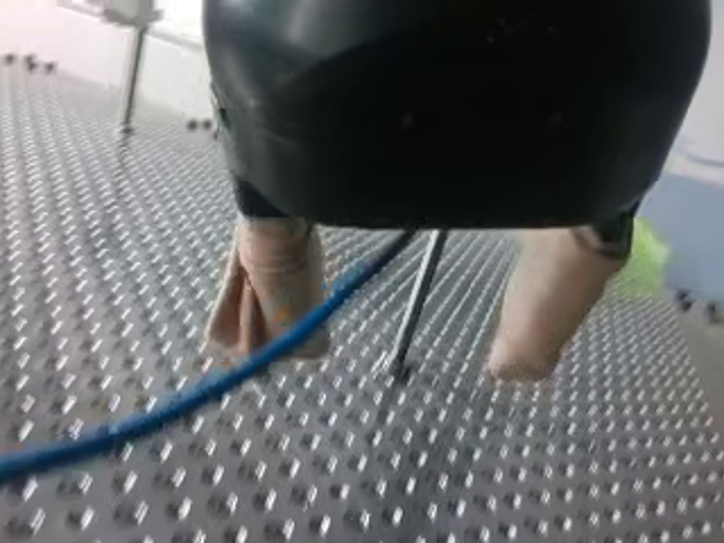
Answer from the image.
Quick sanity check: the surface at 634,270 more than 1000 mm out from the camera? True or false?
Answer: false
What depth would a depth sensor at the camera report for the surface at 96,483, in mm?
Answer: approximately 215 mm
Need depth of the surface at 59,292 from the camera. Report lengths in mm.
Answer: approximately 319 mm
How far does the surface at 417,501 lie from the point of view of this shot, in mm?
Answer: approximately 251 mm
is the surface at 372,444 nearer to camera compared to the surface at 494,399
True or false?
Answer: true
